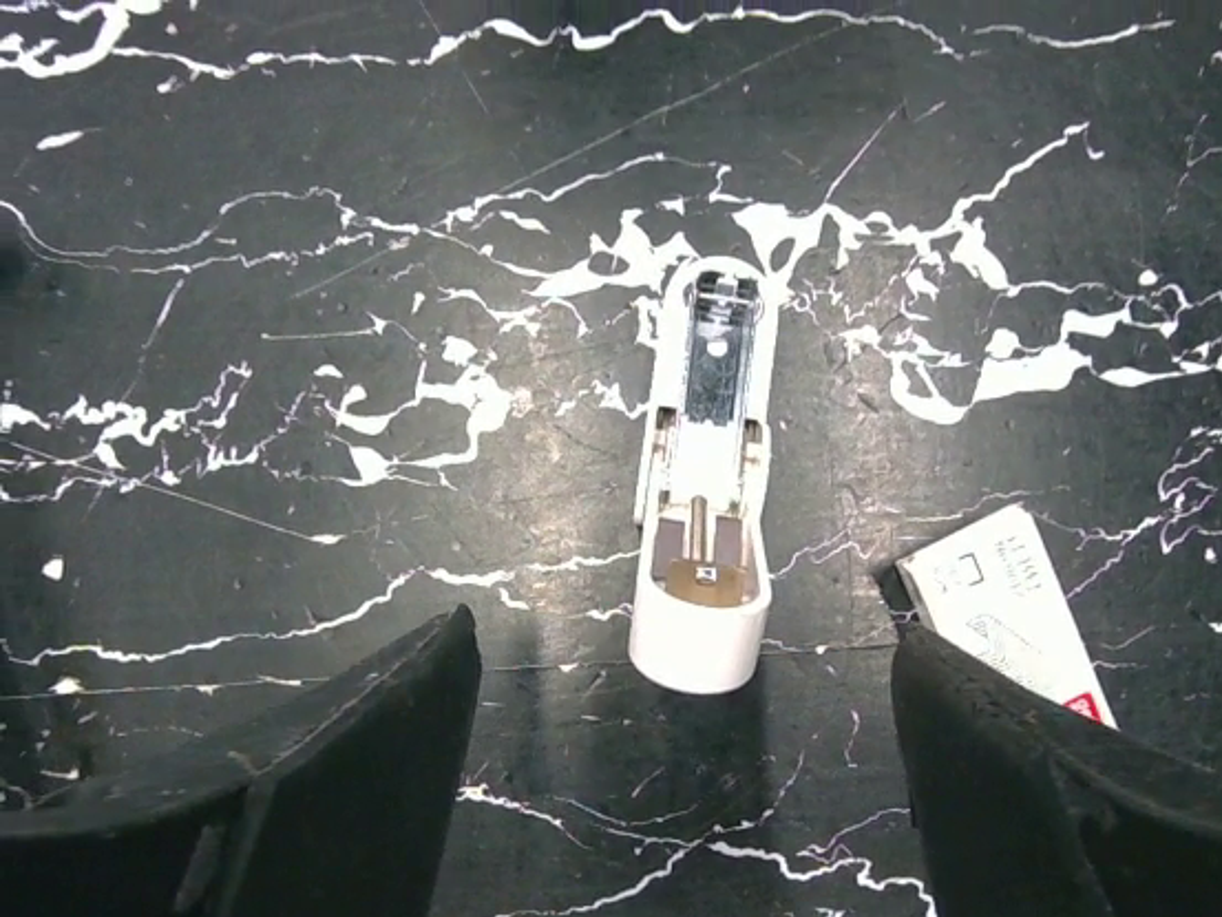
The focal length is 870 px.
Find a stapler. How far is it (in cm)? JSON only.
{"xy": [703, 465], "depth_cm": 18.6}
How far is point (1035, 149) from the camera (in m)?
0.22
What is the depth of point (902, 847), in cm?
20.2
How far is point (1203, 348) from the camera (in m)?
0.22
